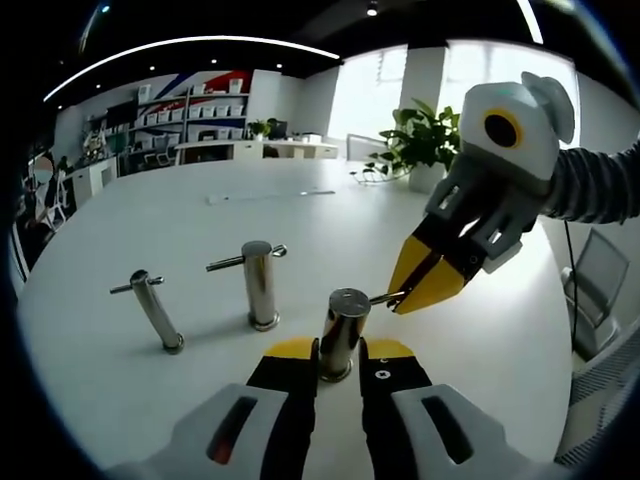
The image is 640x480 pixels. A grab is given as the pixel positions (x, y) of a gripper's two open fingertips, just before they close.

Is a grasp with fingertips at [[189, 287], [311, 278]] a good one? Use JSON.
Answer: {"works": true}

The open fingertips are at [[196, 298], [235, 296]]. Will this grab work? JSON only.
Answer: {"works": false, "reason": "finger_hits_object"}

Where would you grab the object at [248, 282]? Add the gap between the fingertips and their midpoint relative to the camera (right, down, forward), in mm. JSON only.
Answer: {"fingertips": [[198, 295], [302, 283]], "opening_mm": 73, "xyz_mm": [-55, 30, 131]}

